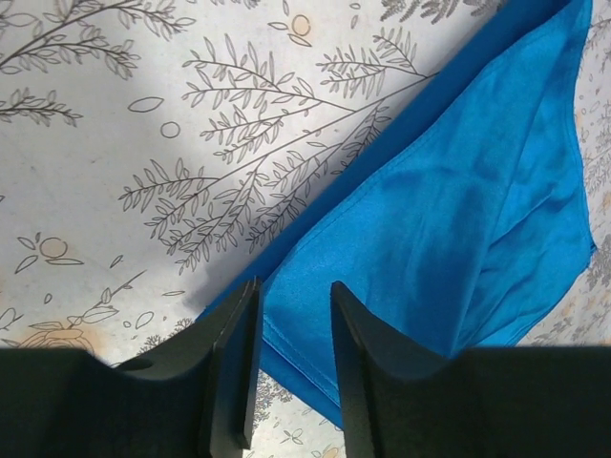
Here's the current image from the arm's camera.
The napkin at column 447, row 211 appears at a camera distance of 0.22 m.
From where the picture was taken, point column 11, row 179 is about 0.12 m away.
The distance from the camera to point column 356, row 129 is 0.18 m.
Comparing how far point column 5, row 224 and point column 144, row 248 are from the camera, the nearer is point column 5, row 224.
Between point column 84, row 260 and point column 467, row 211, the one closer to the camera is point column 84, row 260.
The distance from the camera to point column 491, row 239 is 0.23 m.
In the real scene, point column 491, row 239 and the napkin at column 447, row 211 are separated by 0.03 m, point to point.
